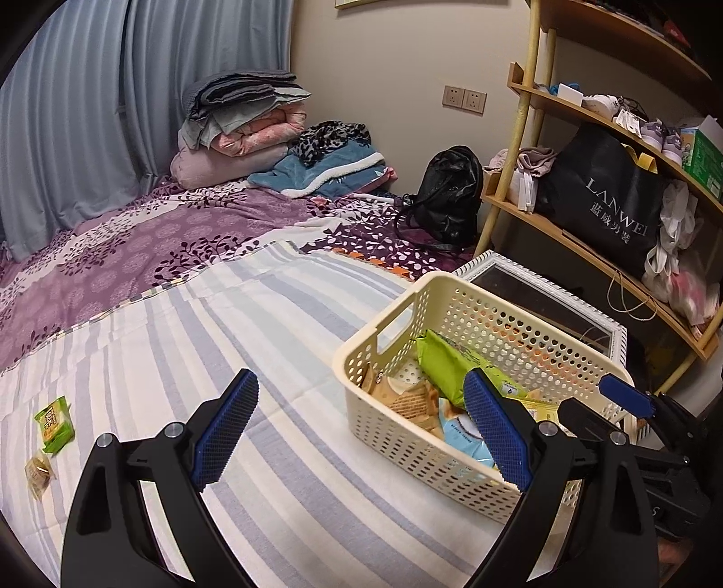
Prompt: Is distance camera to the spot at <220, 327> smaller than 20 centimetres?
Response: No.

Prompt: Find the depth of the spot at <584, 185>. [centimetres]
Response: Approx. 43.2 centimetres.

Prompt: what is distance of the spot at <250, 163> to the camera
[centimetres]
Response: Approx. 109.3 centimetres.

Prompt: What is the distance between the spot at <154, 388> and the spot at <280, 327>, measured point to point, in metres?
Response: Approx. 0.197 metres.

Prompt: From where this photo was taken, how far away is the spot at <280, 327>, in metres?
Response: Approx. 0.376 metres.

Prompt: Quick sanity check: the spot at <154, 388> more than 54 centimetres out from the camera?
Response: No.

